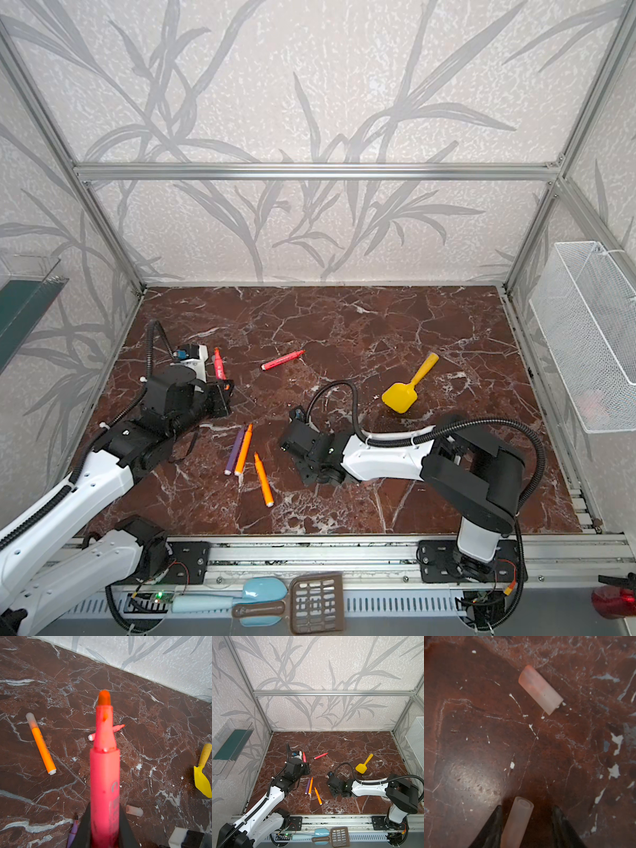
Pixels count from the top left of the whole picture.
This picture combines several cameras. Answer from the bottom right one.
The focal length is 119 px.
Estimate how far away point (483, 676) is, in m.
0.103
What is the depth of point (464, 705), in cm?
10.3
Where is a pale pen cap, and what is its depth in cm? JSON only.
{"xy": [518, 821], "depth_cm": 9.2}
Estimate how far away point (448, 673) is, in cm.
10.4
